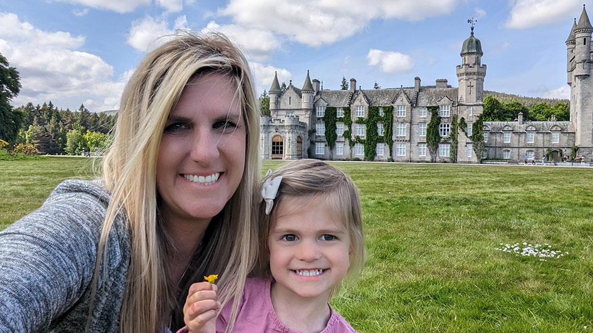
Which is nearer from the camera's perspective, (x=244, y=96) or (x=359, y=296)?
(x=244, y=96)

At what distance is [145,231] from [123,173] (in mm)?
249

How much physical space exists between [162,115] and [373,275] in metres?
4.01

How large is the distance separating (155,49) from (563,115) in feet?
248

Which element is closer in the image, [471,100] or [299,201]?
[299,201]

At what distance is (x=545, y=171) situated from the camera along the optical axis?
26.4 metres

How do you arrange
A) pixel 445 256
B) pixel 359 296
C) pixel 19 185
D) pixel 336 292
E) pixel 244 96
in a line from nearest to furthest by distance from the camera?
pixel 244 96 < pixel 336 292 < pixel 359 296 < pixel 445 256 < pixel 19 185

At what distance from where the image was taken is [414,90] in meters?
46.5

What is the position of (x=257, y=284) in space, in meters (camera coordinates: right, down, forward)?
(-0.20, 0.63, 2.18)

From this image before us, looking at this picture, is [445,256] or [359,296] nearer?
[359,296]

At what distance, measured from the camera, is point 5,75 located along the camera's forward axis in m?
37.2

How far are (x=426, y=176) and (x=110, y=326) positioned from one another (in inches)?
848

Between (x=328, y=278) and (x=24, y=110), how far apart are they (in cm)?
5229

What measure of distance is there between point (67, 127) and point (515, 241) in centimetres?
5797

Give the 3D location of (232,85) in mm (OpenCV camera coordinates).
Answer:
(-299, -386, 1941)

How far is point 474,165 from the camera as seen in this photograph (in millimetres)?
36446

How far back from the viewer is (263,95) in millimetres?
73951

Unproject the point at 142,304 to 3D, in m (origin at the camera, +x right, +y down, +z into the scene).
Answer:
(-0.63, 0.57, 1.72)

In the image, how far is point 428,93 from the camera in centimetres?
4567

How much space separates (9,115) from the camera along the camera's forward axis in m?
35.8

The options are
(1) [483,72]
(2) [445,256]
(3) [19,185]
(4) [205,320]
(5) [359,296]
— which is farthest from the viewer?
(1) [483,72]

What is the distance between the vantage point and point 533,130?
4401 centimetres

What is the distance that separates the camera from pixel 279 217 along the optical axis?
7.05ft
